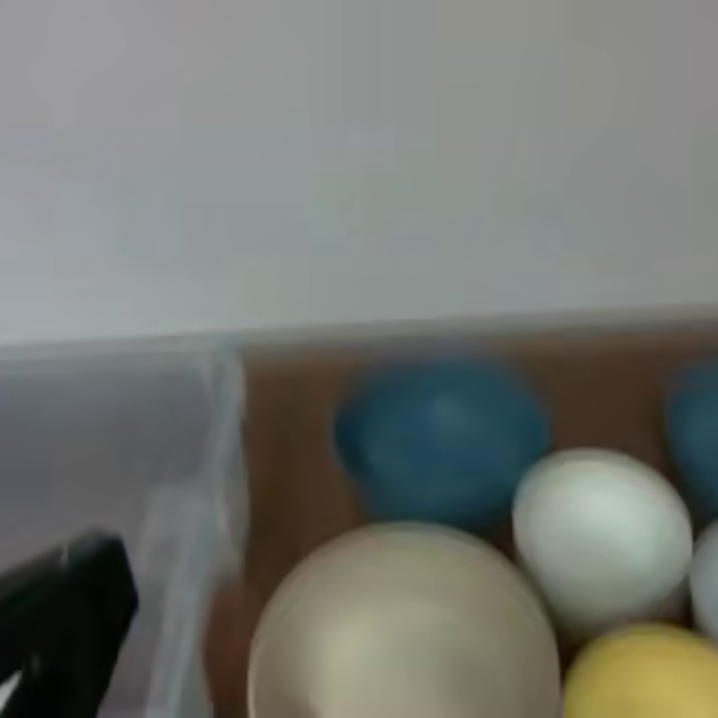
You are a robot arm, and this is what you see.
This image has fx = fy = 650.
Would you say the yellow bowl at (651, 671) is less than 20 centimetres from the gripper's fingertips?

No

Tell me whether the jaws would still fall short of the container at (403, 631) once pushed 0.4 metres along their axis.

No

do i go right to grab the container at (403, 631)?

No

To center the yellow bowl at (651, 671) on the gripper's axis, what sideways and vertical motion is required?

Right by 12.5 centimetres; down by 24.7 centimetres

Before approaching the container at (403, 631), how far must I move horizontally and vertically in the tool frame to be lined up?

Left by 1.9 centimetres; down by 26.3 centimetres

